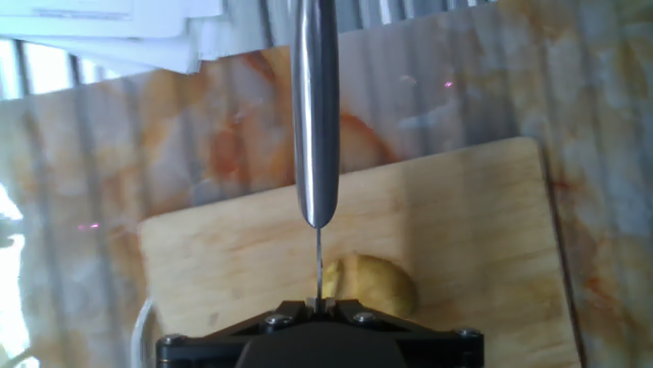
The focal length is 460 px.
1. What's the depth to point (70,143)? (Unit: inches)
14.9
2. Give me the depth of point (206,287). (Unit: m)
0.369
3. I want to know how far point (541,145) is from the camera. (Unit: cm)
41.4
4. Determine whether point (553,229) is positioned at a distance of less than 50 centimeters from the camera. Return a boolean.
True
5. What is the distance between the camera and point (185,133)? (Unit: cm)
38.7
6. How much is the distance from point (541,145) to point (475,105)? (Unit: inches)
2.7
